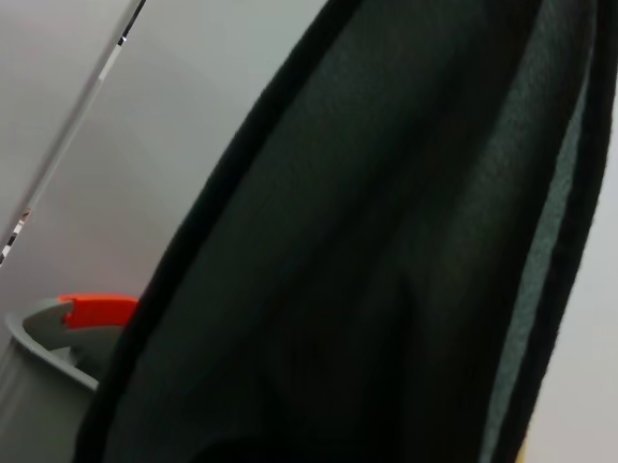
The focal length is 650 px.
Question: What's the 3D distance pixel (1, 389) to pixel (70, 221) in cm? A rough figure will do. Just the number.
Answer: 26

Question: Based on this photo, what's the distance between pixel (39, 36) and pixel (60, 247) in cm? A rough figure will do. Just the number.
Answer: 17

Question: Pixel (39, 36): more than 20 cm from the lens or not? Write 1 for yes and 0 for no.
Answer: 1

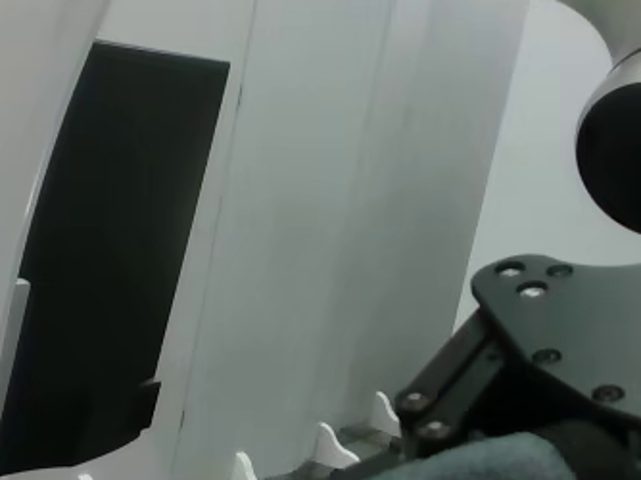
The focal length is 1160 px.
Question: What's the 3D distance pixel (430, 317) to pixel (139, 164) in cm? A rough figure will do. Just the number.
Answer: 235

Question: Based on this photo, what's the distance between pixel (465, 10) and pixel (332, 0) in cm? A rough figure will do. Just the number.
Answer: 59

Question: Pixel (139, 164): more than 60 cm from the lens or not? Write 1 for yes and 0 for no.
Answer: 1

